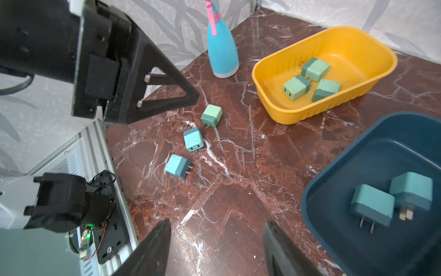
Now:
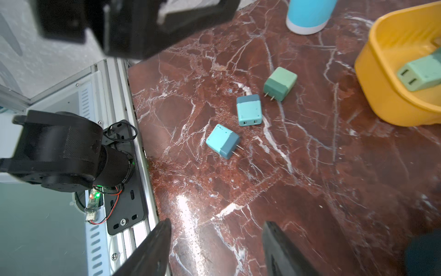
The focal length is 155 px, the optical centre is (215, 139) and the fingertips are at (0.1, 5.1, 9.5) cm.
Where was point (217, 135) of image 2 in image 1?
[172, 162]
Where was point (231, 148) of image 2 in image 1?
[182, 169]
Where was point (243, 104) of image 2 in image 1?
[188, 135]
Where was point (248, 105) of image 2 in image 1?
[191, 136]
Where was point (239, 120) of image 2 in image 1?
[187, 147]
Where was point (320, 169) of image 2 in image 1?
[246, 167]
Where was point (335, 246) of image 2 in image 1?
[262, 218]
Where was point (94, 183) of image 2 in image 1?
[83, 222]
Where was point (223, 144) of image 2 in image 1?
[176, 168]
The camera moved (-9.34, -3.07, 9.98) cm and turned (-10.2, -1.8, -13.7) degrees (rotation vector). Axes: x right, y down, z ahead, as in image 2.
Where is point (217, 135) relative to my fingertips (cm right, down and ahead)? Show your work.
Match in image 1: (172, 162)
Lens distortion: small
Corrected for the turn = (172, 162) rotated by (10.2, 1.8, 13.7) degrees = (176, 124)
Parallax in x = 176 - 217 = -41 px
Pixels from centre = 176 - 215 = -39 px
Depth = (focal length * move right - pixels from centre * move ahead) / parallax = (155 * (-9.34) - (-39) * 9.98) / (-41) = (-1447.7 - (-389.22)) / (-41) = -1058.48 / (-41) = 25.8 cm
Right of the camera = (x - centre x) * depth / focal length = (217 - 215) * 25.8 / 155 = 0.3 cm
Down from the camera = (y - centre y) * depth / focal length = (135 - 139) * 25.8 / 155 = -0.7 cm
Offset = (right, down, depth) - fingertips = (0.3, -0.7, 25.8) - (0.1, 5.1, 9.5) = (0.2, -5.8, 16.3) cm
Is that point where the fingertips would close? no
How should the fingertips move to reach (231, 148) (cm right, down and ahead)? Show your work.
Match in image 1: (182, 169)
Lens distortion: small
Corrected for the turn = (182, 169) rotated by (10.2, 1.8, 13.7) degrees = (185, 133)
Parallax in x = 185 - 231 = -46 px
Pixels from centre = 185 - 215 = -30 px
Depth = (focal length * move right - pixels from centre * move ahead) / parallax = (155 * (-9.34) - (-30) * 9.98) / (-46) = (-1447.7 - (-299.4)) / (-46) = -1148.3 / (-46) = 25.0 cm
Right of the camera = (x - centre x) * depth / focal length = (231 - 215) * 25.0 / 155 = 2.6 cm
Down from the camera = (y - centre y) * depth / focal length = (148 - 139) * 25.0 / 155 = 1.5 cm
Offset = (right, down, depth) - fingertips = (2.6, 1.5, 25.0) - (0.1, 5.1, 9.5) = (2.5, -3.6, 15.5) cm
Is that point where the fingertips would close? no
